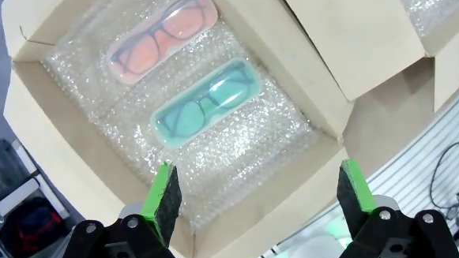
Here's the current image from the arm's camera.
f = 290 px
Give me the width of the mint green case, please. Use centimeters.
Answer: roughly 6 centimeters
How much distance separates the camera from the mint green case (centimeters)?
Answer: roughly 38 centimeters
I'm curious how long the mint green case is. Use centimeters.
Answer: roughly 16 centimeters
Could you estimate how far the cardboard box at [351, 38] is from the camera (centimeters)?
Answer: roughly 33 centimeters
